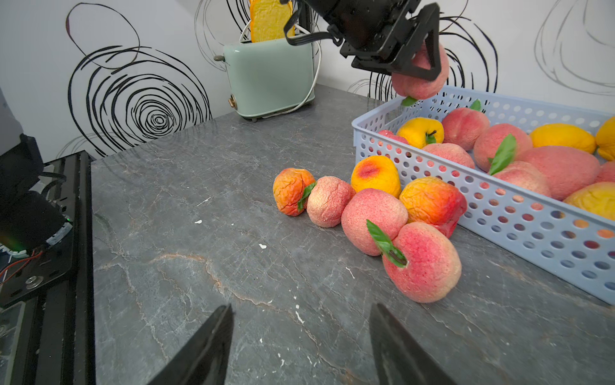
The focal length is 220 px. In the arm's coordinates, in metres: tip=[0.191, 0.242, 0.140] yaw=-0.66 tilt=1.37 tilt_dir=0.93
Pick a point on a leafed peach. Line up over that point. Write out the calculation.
Leafed peach: pixel (421, 263)
Spot straight below the gripper: below the picture
Offset right in the picture ≈ 0.098 m
Offset up in the picture ≈ 0.070 m
Picture right, in the arm's axes = (cos(yaw), sin(yaw)) = (cos(-0.66), sin(-0.66)) = (0.790, -0.613)
Picture up, in the arm's axes = (-sin(yaw), cos(yaw)) = (0.613, 0.790)
Move = offset right × picture right + offset up × picture up = 0.098 × (0.790, -0.613) + 0.070 × (0.613, 0.790) = (0.120, -0.005) m
Target = tip + move = (0.191, 0.242) + (0.120, -0.005) = (0.311, 0.237) m
Length of the move = √(0.120² + (-0.005)²) = 0.120 m
Already lined up (within 0.02 m)? 0.120 ≥ 0.02, so no
